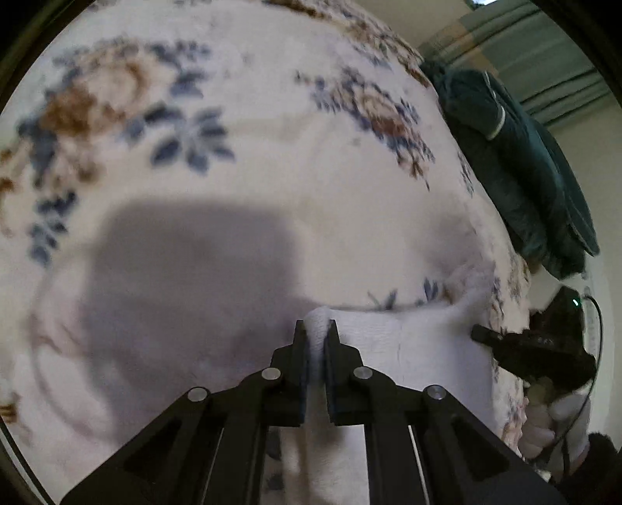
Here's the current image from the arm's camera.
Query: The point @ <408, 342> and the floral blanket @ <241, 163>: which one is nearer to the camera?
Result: The floral blanket.
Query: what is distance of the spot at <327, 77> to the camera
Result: 21 cm.
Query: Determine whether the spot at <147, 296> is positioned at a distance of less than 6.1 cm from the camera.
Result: No.
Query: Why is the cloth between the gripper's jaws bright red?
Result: The cloth between the jaws is not red; it is white.
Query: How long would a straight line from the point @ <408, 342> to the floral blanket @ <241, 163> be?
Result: 17 cm.
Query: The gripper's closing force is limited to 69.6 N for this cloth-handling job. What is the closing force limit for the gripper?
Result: The closing force limit is 69.6 N.
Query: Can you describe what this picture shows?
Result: A black gripper pinches a piece of white cloth above a flower-patterned bed covering, while a gloved hand holds another black device at the right and dark green fabric lies in the background.
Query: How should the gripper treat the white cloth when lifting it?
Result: Pinch gently and lift slowly.
